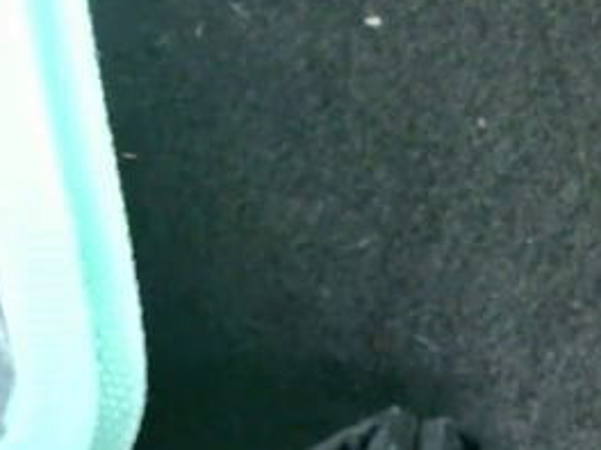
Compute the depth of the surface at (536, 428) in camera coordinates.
14.2 cm
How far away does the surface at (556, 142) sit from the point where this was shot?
14.8 cm
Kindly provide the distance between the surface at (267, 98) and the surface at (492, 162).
3.5 cm
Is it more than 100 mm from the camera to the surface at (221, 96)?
yep
